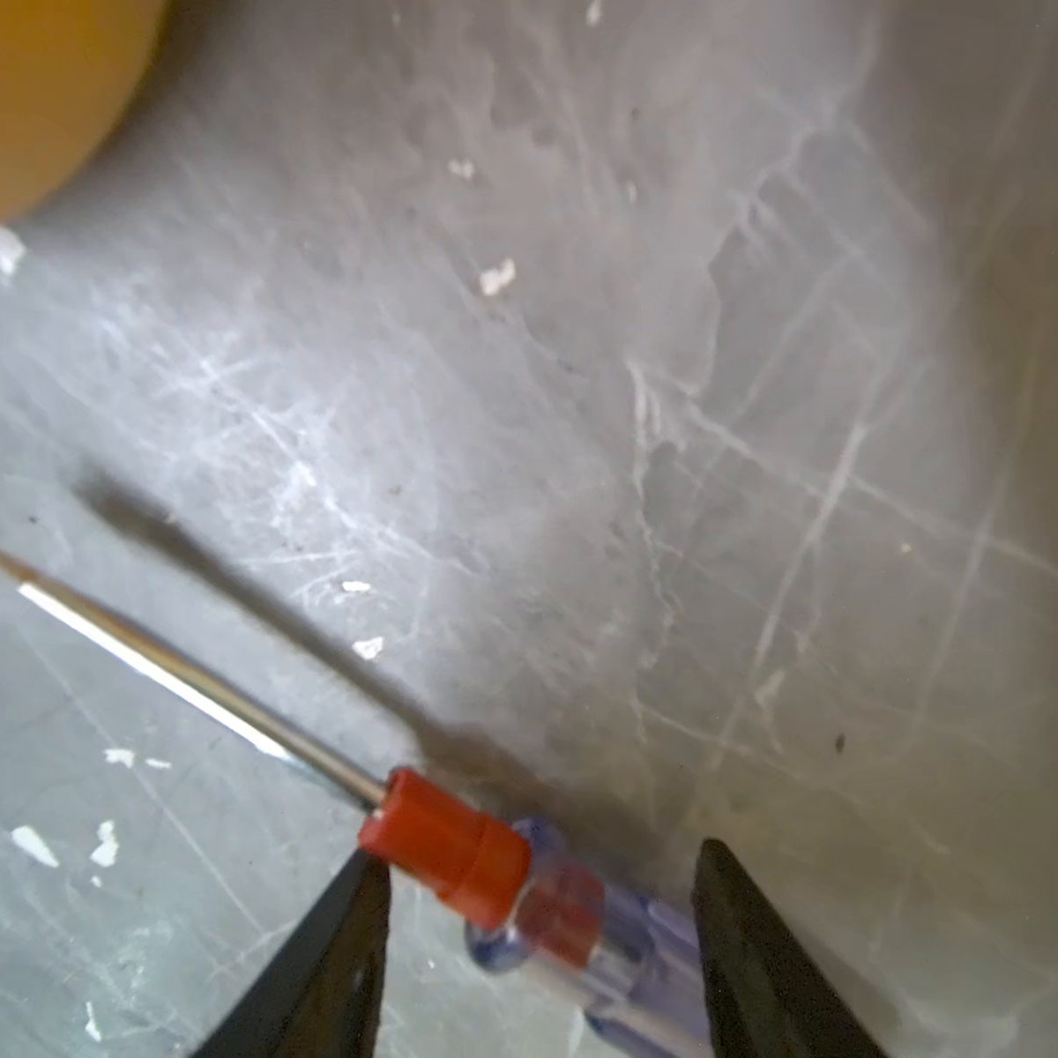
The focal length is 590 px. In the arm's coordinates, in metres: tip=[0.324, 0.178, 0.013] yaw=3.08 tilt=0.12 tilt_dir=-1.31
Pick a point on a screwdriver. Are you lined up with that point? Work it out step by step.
Screwdriver: at (557, 923)
Where the gripper would land: (522, 868)
Offset right in the picture ≈ 0.006 m
Offset up in the picture ≈ 0.000 m
Picture right, in the arm's axes = (cos(yaw), sin(yaw)) = (cos(3.08), sin(3.08)) = (-0.998, 0.062)
Picture up, in the arm's axes = (-sin(yaw), cos(yaw)) = (-0.062, -0.998)
Move = offset right × picture right + offset up × picture up = 0.006 × (-0.998, 0.062) + 0.000 × (-0.062, -0.998) = (-0.006, 0.000) m
Target = tip + move = (0.324, 0.178) + (-0.006, 0.000) = (0.318, 0.178) m
Distance to move = √((-0.006)² + 0.000²) = 0.006 m
Lined up (within 0.02 m)? 0.006 < 0.02, so yes
